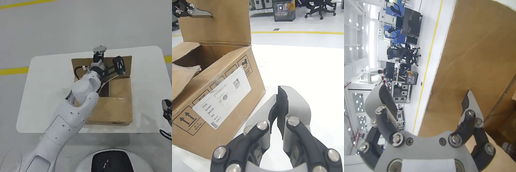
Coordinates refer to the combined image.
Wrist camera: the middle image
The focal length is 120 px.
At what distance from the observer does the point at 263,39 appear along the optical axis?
7.548 ft

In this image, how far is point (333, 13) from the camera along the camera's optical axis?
243.3cm

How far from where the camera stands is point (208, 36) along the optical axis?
0.359 metres

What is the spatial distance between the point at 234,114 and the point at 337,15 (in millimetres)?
3326

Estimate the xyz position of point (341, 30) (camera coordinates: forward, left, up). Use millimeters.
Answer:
(1879, -1494, 1027)

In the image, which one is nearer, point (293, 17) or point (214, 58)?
point (214, 58)

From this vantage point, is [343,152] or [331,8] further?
[331,8]

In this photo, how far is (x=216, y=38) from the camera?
0.343 m

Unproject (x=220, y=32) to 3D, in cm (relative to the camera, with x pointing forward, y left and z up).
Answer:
(32.3, 9.6, 13.6)

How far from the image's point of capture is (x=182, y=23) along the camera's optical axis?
0.418m

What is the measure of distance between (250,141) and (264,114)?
29mm

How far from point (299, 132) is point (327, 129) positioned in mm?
226

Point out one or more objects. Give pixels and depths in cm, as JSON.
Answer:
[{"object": "box", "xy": [201, 92], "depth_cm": 21.0}]

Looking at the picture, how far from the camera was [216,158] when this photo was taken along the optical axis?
0.226 feet

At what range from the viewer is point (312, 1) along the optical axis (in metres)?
2.513

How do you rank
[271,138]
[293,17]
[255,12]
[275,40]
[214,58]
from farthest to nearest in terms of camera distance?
[255,12] → [293,17] → [275,40] → [214,58] → [271,138]

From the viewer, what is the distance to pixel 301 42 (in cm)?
187.7

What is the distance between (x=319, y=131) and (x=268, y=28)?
110.19 inches
